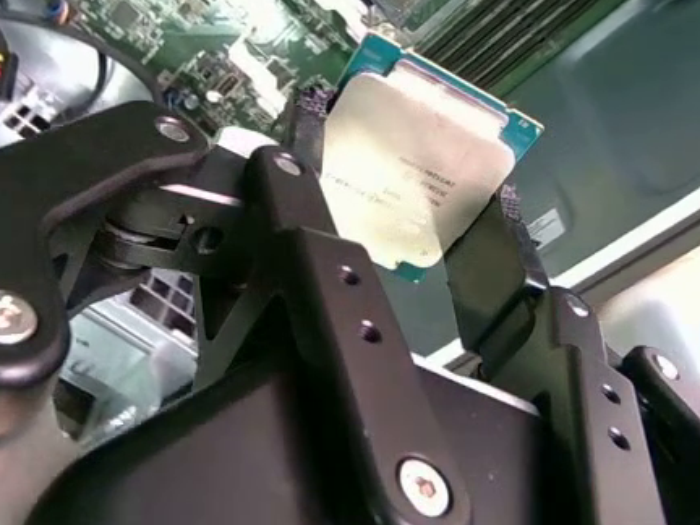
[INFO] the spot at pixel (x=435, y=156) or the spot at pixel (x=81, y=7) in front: The spot at pixel (x=435, y=156)
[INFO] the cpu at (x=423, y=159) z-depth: 14.3 centimetres
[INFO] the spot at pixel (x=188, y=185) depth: 10.3 centimetres
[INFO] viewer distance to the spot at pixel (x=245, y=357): 9.5 centimetres
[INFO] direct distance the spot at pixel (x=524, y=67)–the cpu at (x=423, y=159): 20.1 centimetres
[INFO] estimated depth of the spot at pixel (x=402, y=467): 6.5 centimetres
